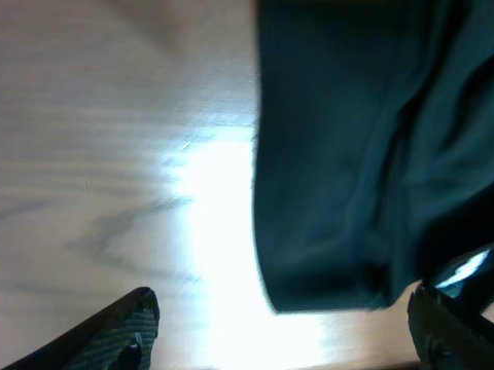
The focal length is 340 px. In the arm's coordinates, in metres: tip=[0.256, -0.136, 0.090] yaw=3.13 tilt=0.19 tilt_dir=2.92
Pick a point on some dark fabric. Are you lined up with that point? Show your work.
Dark fabric: pixel (433, 152)
Going straight down, the gripper lands at: (250, 160)
Gap right in the picture: about 0.103 m
Gap up in the picture: about 0.002 m
Picture right, in the arm's axes = (cos(yaw), sin(yaw)) = (cos(3.13), sin(3.13)) = (-1.000, 0.012)
Picture up, in the arm's axes = (-sin(yaw), cos(yaw)) = (-0.012, -1.000)
Move = gap right * picture right + gap up * picture up = 0.103 * (-1.000, 0.012) + 0.002 * (-0.012, -1.000) = (-0.103, -0.001) m
Goal = tip + move = (0.256, -0.136) + (-0.103, -0.001) = (0.153, -0.137) m
Length of the move = sqrt((-0.103)^2 + (-0.001)^2) = 0.103 m
Lined up (within 0.02 m)? 0.103 >= 0.02, so no
